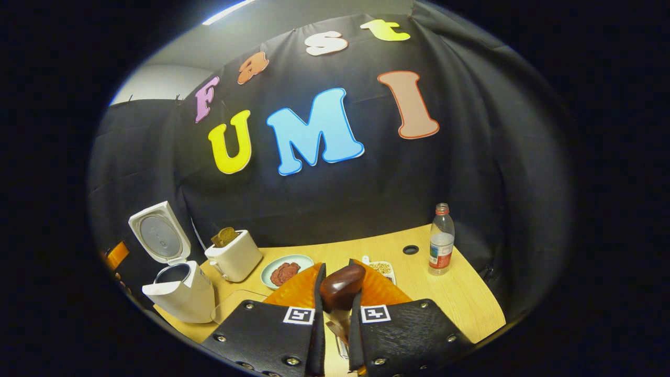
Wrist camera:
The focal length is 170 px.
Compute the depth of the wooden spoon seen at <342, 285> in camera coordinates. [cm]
9 centimetres
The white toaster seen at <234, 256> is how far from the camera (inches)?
19 inches
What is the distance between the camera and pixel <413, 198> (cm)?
57 centimetres
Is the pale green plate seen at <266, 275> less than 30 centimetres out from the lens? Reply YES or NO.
NO
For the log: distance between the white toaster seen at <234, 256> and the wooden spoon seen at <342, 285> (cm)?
60 centimetres
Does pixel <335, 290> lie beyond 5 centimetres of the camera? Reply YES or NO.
YES
